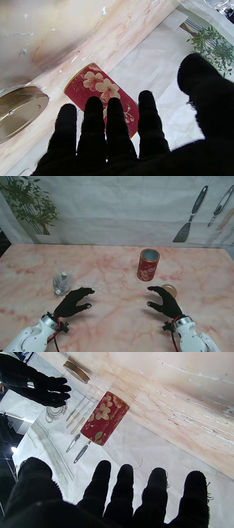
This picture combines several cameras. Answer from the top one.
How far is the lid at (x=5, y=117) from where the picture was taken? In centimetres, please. I'd say 13.1 centimetres.
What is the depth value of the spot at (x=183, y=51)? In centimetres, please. Somewhere near 74.5 centimetres.
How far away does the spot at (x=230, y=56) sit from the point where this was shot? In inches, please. Estimated at 31.2 inches.
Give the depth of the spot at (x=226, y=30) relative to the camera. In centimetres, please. Looks like 82.4 centimetres.
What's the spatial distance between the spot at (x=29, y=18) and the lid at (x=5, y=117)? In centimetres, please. Just about 10.2 centimetres.
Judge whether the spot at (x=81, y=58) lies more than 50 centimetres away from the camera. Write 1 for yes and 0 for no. 0
